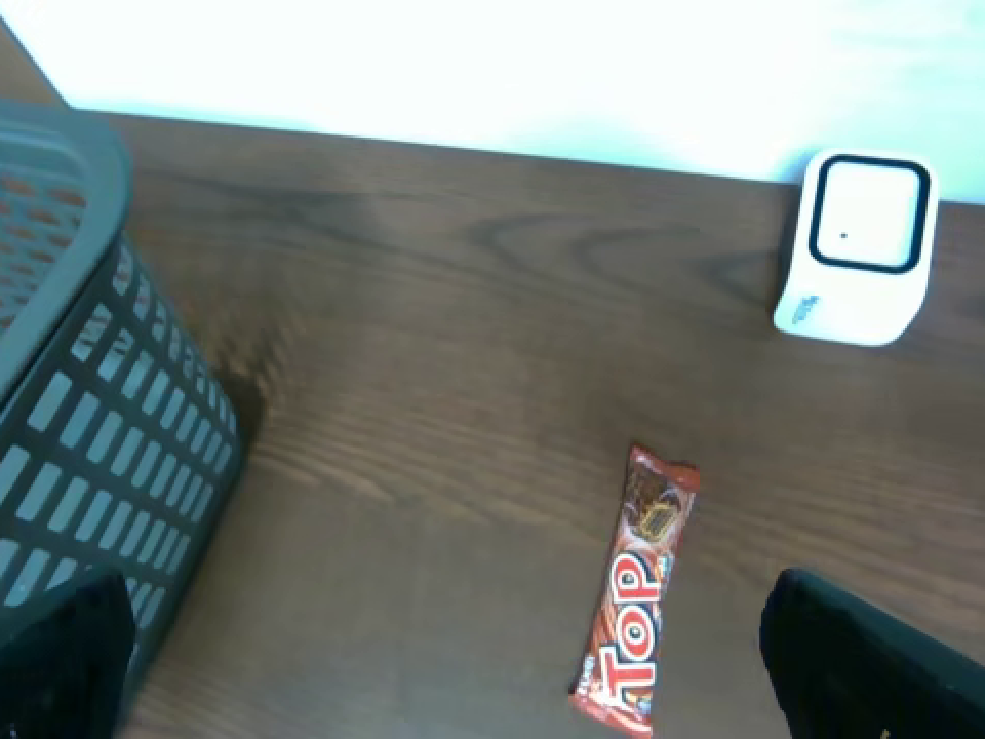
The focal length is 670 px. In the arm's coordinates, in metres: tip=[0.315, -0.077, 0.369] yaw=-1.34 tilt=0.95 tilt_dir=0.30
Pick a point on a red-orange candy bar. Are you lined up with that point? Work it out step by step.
Red-orange candy bar: at (612, 690)
Where the gripper would land, going straight down: (494, 699)
Gap right in the picture ≈ 0.073 m
Gap up in the picture ≈ 0.004 m
Picture right, in the arm's axes = (cos(yaw), sin(yaw)) = (cos(-1.34), sin(-1.34)) = (0.229, -0.973)
Picture up, in the arm's axes = (-sin(yaw), cos(yaw)) = (0.973, 0.229)
Move = gap right × picture right + gap up × picture up = 0.073 × (0.229, -0.973) + 0.004 × (0.973, 0.229) = (0.021, -0.070) m
Target = tip + move = (0.315, -0.077) + (0.021, -0.070) = (0.336, -0.147) m
Length of the move = √(0.021² + (-0.070)²) = 0.073 m
Lined up (within 0.02 m)? 0.073 ≥ 0.02, so no
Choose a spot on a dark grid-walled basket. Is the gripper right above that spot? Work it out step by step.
Dark grid-walled basket: at (11, 448)
Where the gripper would land, going straight down: (494, 699)
Gap right in the picture ≈ -0.193 m
Gap up in the picture ≈ 0.085 m
Picture right, in the arm's axes = (cos(yaw), sin(yaw)) = (cos(-1.34), sin(-1.34)) = (0.229, -0.973)
Picture up, in the arm's axes = (-sin(yaw), cos(yaw)) = (0.973, 0.229)
Move = gap right × picture right + gap up × picture up = -0.193 × (0.229, -0.973) + 0.085 × (0.973, 0.229) = (0.039, 0.207) m
Target = tip + move = (0.315, -0.077) + (0.039, 0.207) = (0.354, 0.130) m
Length of the move = √(0.039² + 0.207²) = 0.211 m
Lined up (within 0.02 m)? 0.211 ≥ 0.02, so no
